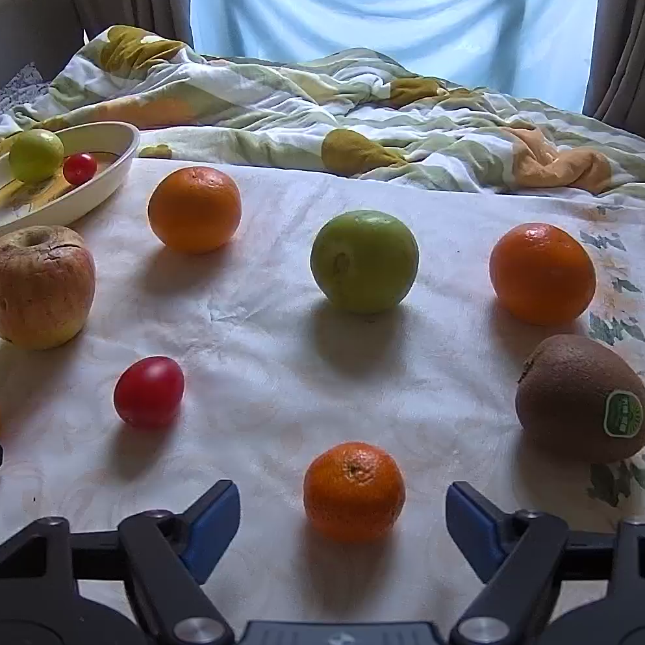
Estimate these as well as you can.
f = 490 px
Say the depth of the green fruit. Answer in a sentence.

From the viewpoint of this photo, the green fruit is 0.217 metres away.

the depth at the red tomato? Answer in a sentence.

The camera is separated from the red tomato by 0.187 metres.

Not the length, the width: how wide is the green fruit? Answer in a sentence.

Side to side, the width of the green fruit is about 0.053 metres.

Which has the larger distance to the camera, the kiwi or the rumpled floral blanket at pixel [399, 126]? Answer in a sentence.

For the kiwi versus the rumpled floral blanket, the deeper object is the rumpled floral blanket.

